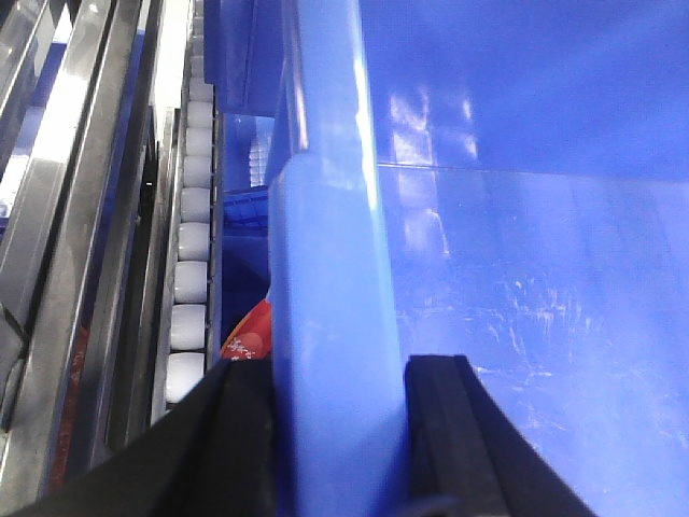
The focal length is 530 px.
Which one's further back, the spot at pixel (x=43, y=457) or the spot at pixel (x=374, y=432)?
The spot at pixel (x=43, y=457).

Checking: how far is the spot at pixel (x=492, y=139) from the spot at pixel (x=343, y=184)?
23.5 centimeters.

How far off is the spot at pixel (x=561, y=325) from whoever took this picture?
30.6 centimeters.

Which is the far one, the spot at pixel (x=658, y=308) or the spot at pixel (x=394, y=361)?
The spot at pixel (x=658, y=308).

